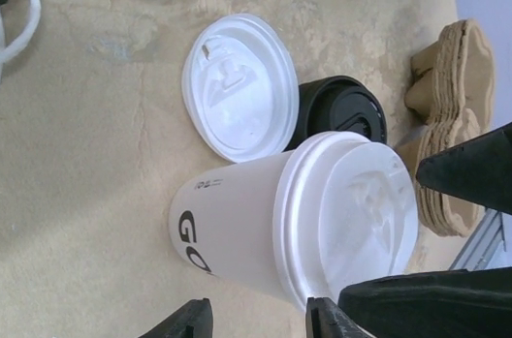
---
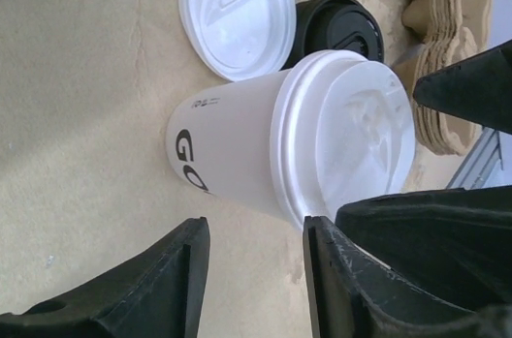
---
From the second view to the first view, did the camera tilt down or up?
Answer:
Up
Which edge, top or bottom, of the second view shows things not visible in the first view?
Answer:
Bottom
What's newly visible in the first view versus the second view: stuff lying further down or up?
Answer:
Up
